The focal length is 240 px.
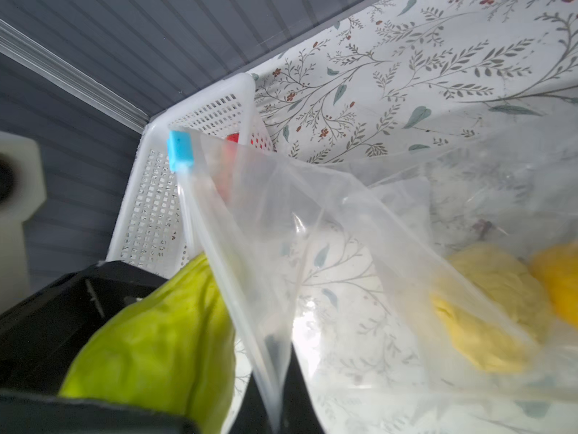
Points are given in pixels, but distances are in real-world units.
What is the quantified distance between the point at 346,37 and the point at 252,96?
19.9 cm

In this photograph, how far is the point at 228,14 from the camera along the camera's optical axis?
44.4cm

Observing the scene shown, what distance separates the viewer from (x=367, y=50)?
34.9cm

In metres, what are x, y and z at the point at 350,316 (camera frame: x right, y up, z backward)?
(0.065, -0.099, -0.267)

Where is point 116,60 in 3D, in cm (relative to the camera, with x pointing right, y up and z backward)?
(-41.8, 35.5, -56.0)

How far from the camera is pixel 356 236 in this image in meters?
0.28

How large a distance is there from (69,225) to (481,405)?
0.82 meters

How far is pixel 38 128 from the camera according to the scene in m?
0.55

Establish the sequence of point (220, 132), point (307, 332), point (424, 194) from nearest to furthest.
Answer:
point (424, 194)
point (307, 332)
point (220, 132)

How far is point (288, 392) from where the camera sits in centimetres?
6.7

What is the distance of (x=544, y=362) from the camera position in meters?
0.19

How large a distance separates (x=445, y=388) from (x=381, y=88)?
0.31 m

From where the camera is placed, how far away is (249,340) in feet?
0.27

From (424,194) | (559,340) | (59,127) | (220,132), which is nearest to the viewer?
(559,340)

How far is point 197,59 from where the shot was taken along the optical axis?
21.39 inches

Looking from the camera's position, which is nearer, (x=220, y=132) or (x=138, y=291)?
(x=138, y=291)

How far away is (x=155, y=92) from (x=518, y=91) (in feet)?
2.46

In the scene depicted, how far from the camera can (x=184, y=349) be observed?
3.56 inches

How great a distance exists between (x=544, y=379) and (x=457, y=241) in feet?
0.34

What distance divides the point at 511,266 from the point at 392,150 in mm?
151

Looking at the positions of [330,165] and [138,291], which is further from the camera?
[330,165]

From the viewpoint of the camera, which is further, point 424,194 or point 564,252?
point 424,194

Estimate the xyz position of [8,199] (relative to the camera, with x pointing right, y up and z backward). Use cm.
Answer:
(-11.5, 0.7, -9.4)
